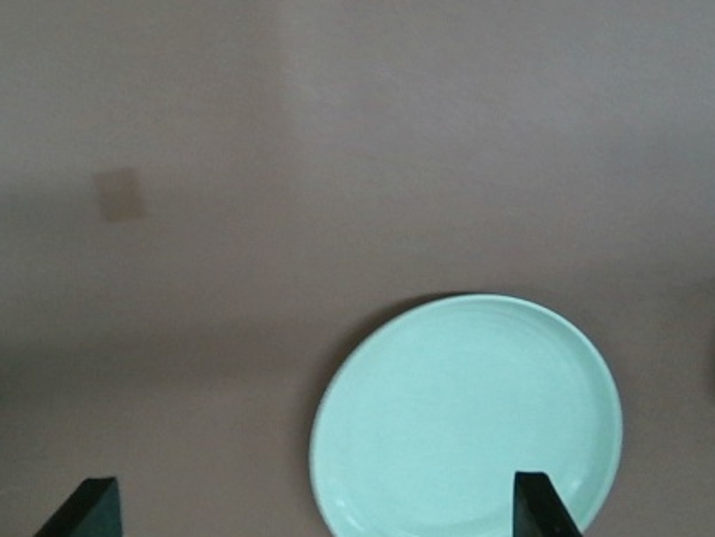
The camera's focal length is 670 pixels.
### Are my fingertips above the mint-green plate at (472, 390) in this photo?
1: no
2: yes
1

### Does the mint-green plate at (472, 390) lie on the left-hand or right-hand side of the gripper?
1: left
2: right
2

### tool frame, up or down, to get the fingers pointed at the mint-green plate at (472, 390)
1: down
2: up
1

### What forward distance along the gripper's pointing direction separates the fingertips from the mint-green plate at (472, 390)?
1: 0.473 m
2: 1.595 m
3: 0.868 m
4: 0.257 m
4

